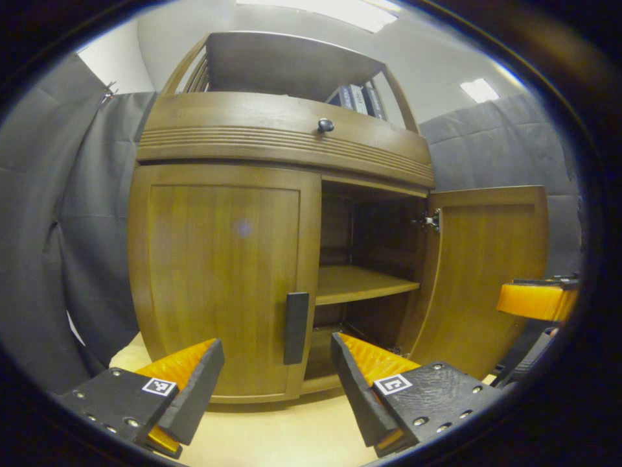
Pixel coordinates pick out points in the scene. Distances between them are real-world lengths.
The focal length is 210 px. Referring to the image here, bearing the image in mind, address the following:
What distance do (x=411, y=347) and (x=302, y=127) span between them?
22.40 inches

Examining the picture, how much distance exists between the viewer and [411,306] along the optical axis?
0.418 m

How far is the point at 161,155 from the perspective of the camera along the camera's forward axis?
0.205m

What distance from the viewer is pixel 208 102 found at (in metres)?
0.221

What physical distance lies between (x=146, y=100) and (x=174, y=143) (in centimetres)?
83.5

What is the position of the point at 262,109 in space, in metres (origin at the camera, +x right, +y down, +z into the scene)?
(-0.062, -0.209, 0.251)

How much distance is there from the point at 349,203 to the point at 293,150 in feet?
1.505

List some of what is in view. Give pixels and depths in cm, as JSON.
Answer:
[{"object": "inner shelf", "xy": [359, 284], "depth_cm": 40.8}, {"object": "wooden shoe cabinet", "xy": [282, 140], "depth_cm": 26.5}, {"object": "dark vertical handle", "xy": [295, 327], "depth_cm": 27.2}, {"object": "round dark knob", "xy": [324, 125], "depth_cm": 27.7}]

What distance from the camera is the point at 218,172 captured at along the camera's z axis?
0.237 metres

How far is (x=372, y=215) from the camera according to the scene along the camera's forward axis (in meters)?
0.600

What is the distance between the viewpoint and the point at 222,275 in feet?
0.818

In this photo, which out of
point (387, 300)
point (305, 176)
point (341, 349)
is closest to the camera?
point (341, 349)

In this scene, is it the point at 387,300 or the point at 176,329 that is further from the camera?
the point at 387,300

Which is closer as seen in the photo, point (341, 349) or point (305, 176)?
point (341, 349)

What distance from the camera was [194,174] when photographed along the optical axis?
22.5 cm

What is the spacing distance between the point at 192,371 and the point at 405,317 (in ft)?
1.578

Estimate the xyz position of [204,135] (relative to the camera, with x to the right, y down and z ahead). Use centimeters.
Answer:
(-13.8, -15.3, 22.5)

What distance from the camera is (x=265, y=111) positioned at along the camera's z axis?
0.830 ft
